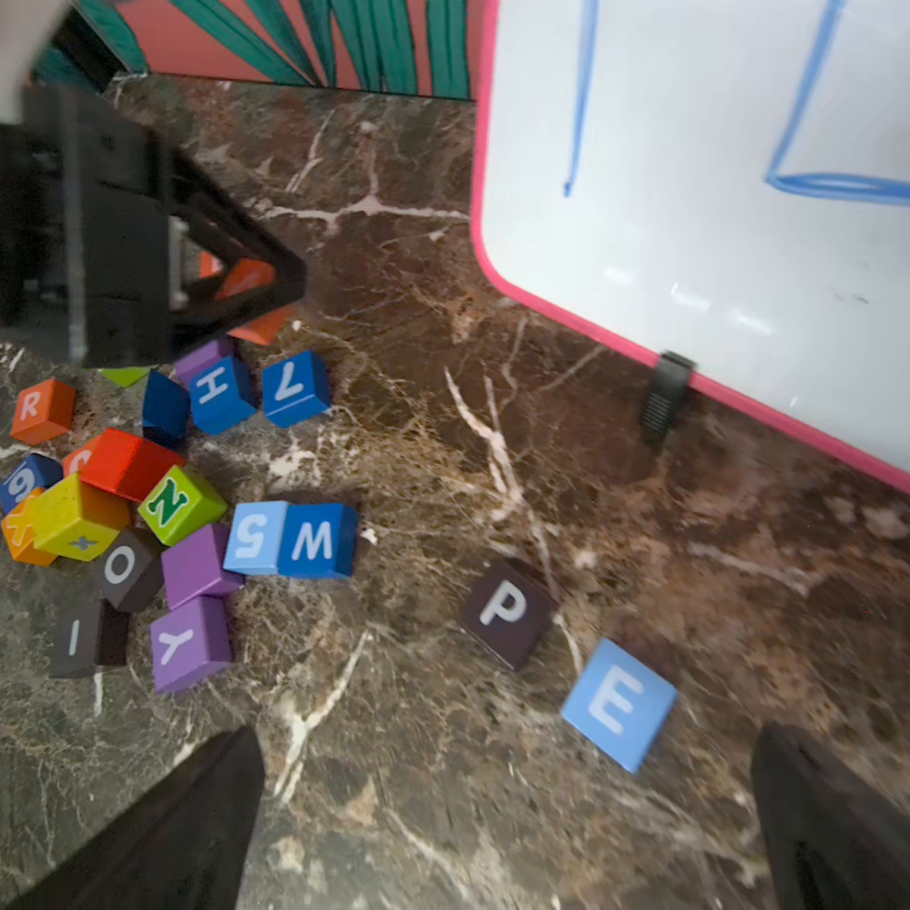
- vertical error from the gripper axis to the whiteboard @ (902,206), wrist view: Up: 0.085 m.
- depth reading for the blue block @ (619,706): 0.176 m.
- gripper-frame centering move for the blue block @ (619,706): Right: 0.041 m, then down: 0.059 m.
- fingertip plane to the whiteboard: 0.092 m.
